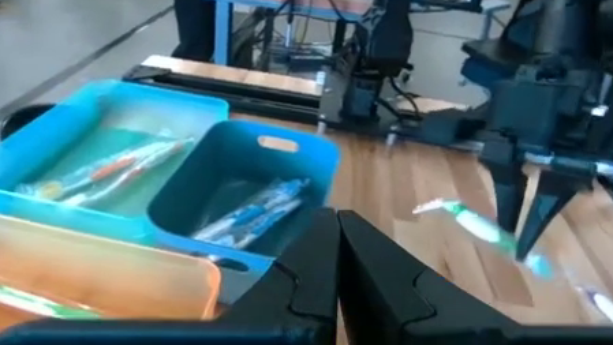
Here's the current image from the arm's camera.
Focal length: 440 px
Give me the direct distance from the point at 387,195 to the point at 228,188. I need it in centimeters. Around 19.7 cm
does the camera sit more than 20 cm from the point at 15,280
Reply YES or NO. YES
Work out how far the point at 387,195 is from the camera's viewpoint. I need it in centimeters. Around 55.7 cm
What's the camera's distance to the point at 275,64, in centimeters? Around 265.6 cm
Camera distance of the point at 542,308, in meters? Around 0.430 m
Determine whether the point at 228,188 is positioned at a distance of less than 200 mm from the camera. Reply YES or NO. NO
